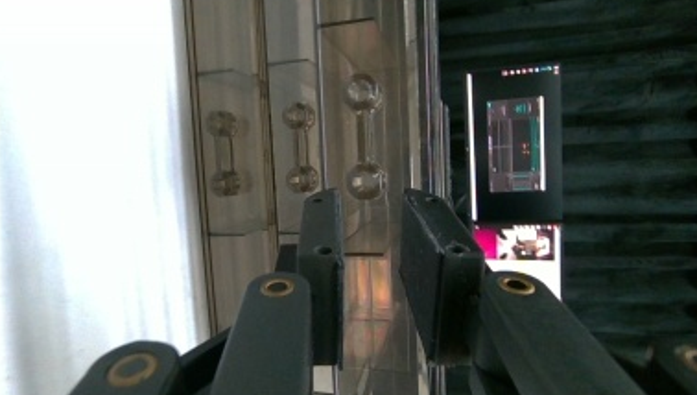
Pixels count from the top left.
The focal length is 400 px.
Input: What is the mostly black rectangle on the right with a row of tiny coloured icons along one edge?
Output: It is a lit computer screen.
Input: The lit screen located at (x=515, y=144) and the spot at (x=94, y=246): which of them is farther from the lens?
Output: the lit screen located at (x=515, y=144)
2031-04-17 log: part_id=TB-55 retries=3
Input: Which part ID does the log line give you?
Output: The part ID in the log line is TB-55.
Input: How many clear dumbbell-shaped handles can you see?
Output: Three handles
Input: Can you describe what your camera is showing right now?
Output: My dark gripper fingers are in front of a row of clear plastic panels, each with a see-through handle shaped like a dumbbell. A very bright white area fills the left side. On the right, a screen is lit up against a dark, ridged background.
